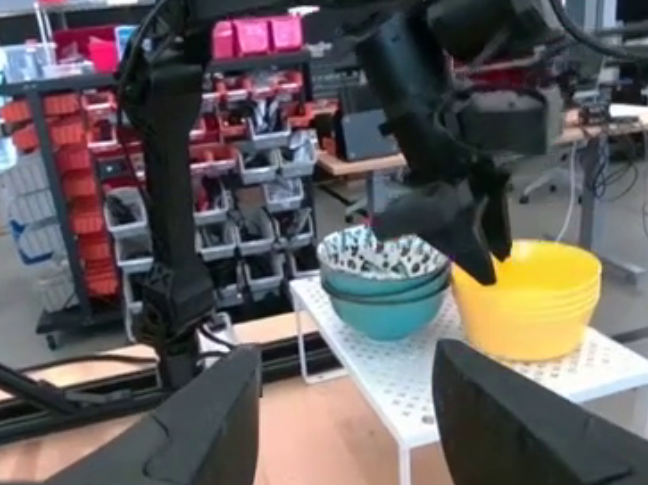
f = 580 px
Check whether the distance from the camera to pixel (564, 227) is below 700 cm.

Yes

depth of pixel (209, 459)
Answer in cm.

Approximately 6 cm

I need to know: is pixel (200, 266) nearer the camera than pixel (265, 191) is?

Yes

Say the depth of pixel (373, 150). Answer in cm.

Approximately 246 cm

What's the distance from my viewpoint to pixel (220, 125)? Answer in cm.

Approximately 234 cm

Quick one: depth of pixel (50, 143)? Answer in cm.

Approximately 247 cm

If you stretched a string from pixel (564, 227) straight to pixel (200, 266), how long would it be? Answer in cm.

Approximately 314 cm

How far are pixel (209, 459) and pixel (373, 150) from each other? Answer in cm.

Approximately 244 cm

